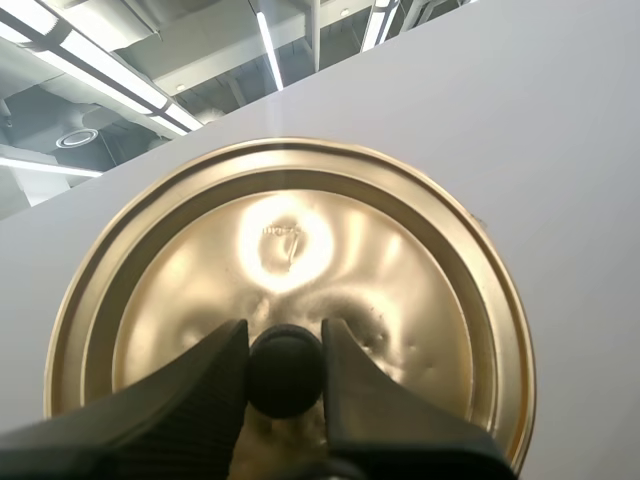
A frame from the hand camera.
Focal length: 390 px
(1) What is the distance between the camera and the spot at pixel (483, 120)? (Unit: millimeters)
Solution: I'd estimate 305 millimeters.
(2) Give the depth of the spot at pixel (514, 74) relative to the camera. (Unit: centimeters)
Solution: Approximately 31.5 centimeters.
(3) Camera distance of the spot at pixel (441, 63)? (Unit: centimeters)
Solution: The depth is 31.8 centimeters.
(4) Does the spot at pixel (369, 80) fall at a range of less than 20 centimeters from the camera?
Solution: no
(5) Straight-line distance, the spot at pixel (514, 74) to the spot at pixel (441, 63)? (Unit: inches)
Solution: approx 2.3 inches
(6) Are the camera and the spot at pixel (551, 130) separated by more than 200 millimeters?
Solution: yes
